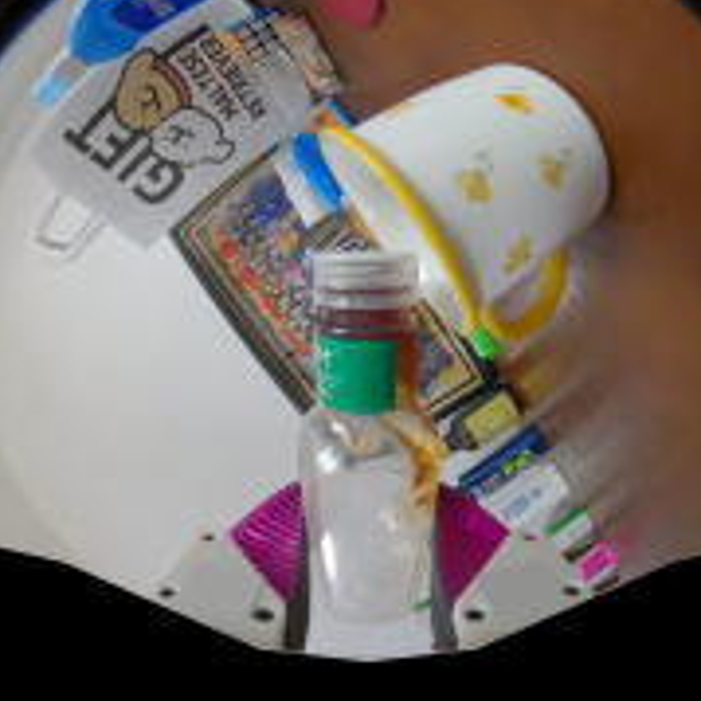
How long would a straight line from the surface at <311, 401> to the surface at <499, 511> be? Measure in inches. 16.4 inches
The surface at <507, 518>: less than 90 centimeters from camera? Yes
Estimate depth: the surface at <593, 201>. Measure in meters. It's 0.100 meters away.
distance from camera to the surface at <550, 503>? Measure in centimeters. 50.7 centimeters.
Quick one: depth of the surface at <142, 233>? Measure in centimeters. 43.2 centimeters from the camera.
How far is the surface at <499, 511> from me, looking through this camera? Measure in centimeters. Its depth is about 54.7 centimeters.
